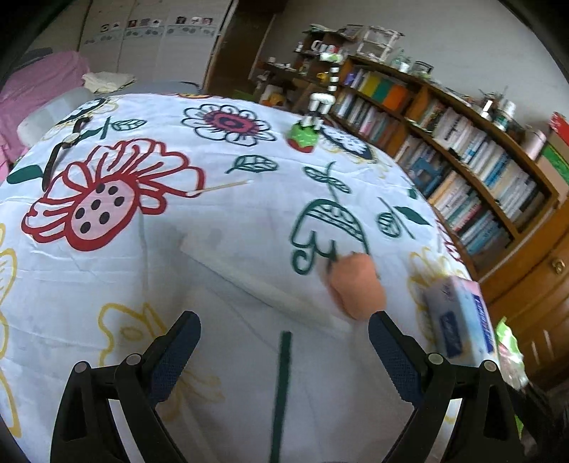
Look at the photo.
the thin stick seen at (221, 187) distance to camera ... 0.197 m
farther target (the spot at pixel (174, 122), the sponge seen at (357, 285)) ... The spot at pixel (174, 122)
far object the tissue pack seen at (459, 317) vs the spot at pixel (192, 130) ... The spot at pixel (192, 130)
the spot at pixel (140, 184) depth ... 0.164 m
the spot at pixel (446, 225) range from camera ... 0.782 m
